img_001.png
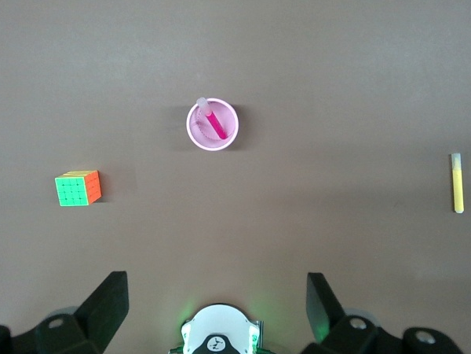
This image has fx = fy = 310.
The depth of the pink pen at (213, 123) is 55.8 centimeters.
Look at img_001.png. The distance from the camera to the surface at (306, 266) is 69.4 centimeters.
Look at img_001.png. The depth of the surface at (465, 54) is 57.4 centimeters.
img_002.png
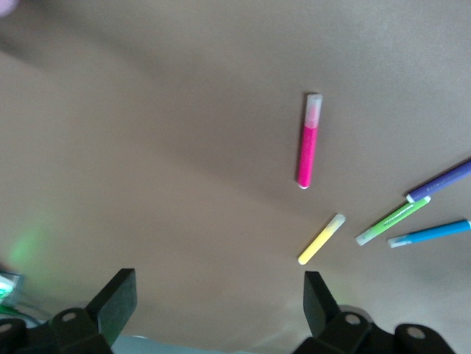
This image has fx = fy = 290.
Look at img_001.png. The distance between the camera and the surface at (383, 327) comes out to 72.3 centimeters.
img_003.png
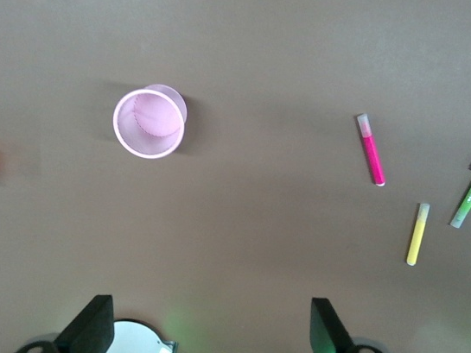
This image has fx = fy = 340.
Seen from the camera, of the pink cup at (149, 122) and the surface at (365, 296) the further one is the surface at (365, 296).
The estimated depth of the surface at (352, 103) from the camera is 53.7 centimeters.
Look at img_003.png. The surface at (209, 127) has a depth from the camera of 53.7 centimeters.
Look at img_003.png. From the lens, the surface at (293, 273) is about 64.8 centimeters away.
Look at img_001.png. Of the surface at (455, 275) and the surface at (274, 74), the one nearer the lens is the surface at (274, 74).
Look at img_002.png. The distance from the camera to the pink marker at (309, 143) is 33.8 centimeters.
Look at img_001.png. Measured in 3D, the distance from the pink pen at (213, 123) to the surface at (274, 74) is 16.1 centimeters.
